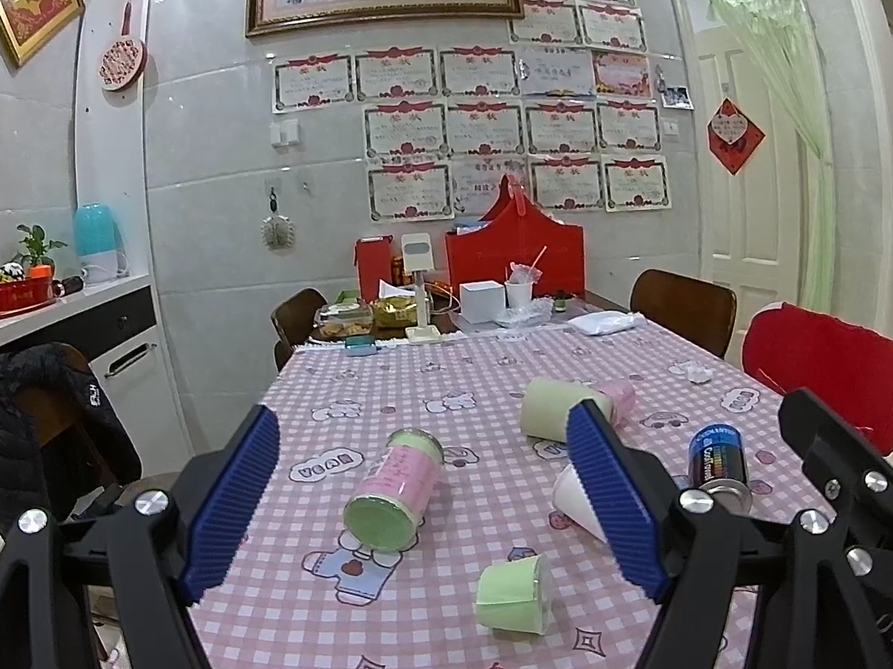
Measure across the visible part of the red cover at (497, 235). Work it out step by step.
Actual size: about 42.0 cm
Edge pixels: (446, 235), (583, 235)
Apparent size = 583 - 446 = 137 px
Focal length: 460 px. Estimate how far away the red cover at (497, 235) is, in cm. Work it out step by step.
Depth = focal length * actual size / apparent size = 460 * 42.0 / 137 = 141.0 cm
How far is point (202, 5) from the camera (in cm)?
131.9
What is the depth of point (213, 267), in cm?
149.7
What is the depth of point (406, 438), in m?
0.465
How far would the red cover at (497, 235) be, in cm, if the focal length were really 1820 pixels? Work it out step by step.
Depth = focal length * actual size / apparent size = 1820 * 42.0 / 137 = 558.0 cm
